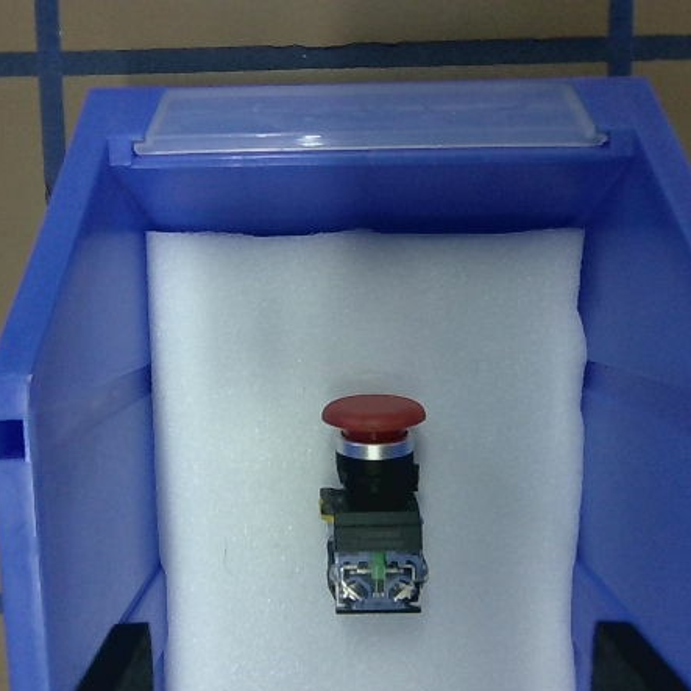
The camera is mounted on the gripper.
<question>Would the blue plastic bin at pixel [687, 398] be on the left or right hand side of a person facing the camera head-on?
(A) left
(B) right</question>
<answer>A</answer>
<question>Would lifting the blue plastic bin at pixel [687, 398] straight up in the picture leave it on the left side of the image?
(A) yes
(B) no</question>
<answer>B</answer>
